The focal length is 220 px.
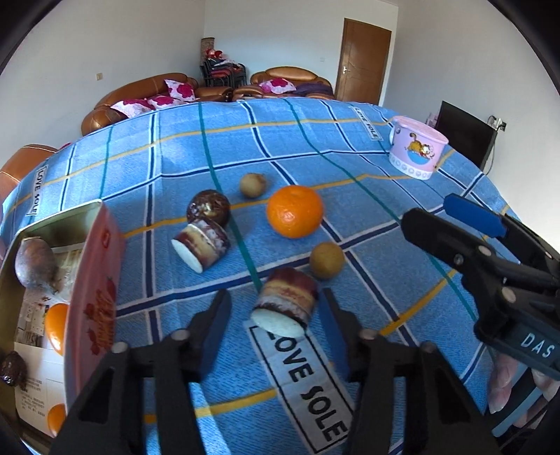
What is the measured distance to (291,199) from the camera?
0.164 meters

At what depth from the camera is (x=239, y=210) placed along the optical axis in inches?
7.83

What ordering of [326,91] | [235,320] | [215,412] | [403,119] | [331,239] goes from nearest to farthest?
[215,412], [235,320], [331,239], [403,119], [326,91]

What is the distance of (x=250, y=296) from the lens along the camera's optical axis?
0.140m

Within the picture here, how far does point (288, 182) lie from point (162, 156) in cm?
17.6

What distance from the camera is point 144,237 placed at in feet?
0.555

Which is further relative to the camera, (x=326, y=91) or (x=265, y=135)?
(x=326, y=91)

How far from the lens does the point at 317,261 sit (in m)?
0.145

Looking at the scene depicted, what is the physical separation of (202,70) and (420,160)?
4072 millimetres

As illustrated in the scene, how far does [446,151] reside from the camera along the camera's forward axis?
29.4 cm

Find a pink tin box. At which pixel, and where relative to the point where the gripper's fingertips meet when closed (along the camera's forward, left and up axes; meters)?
(94, 280), offset (-0.029, 0.117, 0.008)

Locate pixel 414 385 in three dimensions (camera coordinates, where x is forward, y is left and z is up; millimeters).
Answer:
(50, -50, -52)

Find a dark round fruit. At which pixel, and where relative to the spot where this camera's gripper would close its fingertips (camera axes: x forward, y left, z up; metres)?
(208, 208), offset (0.025, 0.049, 0.059)

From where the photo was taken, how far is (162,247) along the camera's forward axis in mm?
162

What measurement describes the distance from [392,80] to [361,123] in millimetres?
4013

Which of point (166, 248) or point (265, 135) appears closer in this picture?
point (166, 248)

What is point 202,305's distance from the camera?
5.12 inches

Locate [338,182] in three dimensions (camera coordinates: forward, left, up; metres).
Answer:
(0.240, -0.076, 0.068)

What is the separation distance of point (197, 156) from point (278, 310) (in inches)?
8.95
